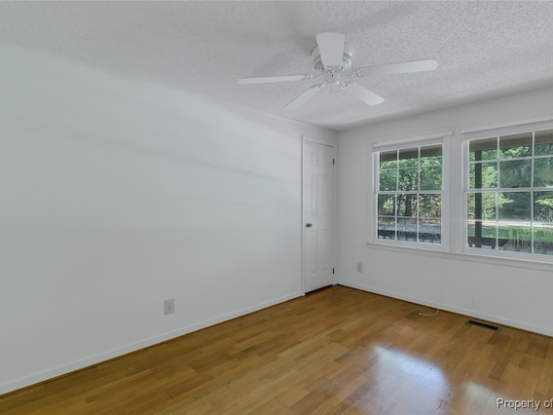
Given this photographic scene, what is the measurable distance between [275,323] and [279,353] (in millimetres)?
626

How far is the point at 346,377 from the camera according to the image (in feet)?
7.10

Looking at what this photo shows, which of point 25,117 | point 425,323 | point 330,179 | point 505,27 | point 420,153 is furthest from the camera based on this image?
point 330,179

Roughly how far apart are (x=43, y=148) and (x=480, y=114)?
4.20 meters

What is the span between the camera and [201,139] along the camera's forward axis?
3.09 meters

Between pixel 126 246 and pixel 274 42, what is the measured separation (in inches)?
82.0

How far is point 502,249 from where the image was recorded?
3.05 m

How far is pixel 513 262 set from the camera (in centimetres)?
292

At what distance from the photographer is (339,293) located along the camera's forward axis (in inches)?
164

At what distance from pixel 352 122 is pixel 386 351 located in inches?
115

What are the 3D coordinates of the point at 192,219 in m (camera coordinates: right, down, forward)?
(-0.87, 0.13, 3.03)

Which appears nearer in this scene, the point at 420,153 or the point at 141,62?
the point at 141,62

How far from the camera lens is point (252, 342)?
109 inches

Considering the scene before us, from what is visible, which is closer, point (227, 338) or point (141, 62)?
point (141, 62)

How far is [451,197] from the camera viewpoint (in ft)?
11.2

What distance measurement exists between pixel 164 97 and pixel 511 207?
3.77 metres

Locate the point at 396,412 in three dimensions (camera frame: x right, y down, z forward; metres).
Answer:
(0.77, 1.30, 1.79)

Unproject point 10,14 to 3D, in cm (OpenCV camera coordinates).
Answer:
(-161, -117, 182)

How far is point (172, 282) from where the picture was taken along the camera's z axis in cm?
290

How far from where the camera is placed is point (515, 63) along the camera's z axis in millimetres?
2236

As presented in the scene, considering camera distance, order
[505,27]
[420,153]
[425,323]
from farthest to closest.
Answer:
[420,153], [425,323], [505,27]

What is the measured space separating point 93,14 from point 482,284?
4.20 metres

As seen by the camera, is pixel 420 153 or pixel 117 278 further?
pixel 420 153
